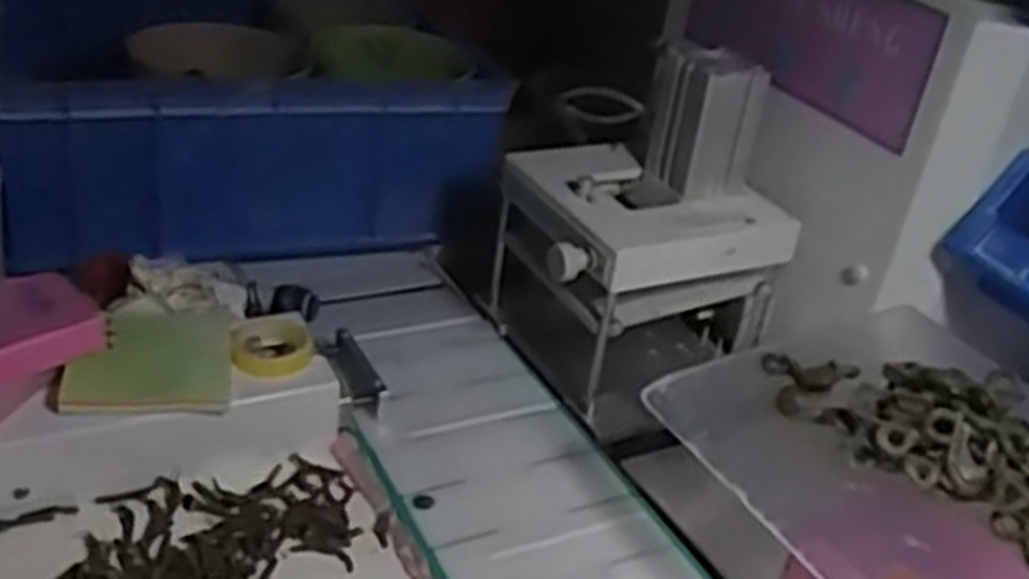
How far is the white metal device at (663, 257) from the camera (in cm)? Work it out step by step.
Edges: (759, 66), (588, 417)
Actual span: about 23.1 cm
Apparent span = sqrt((759 - 588)^2 + (417 - 66)^2) = 390 px
Focal length: about 1050 px
Depth = focal length * actual span / apparent span = 1050 * 23.1 / 390 = 62.2 cm
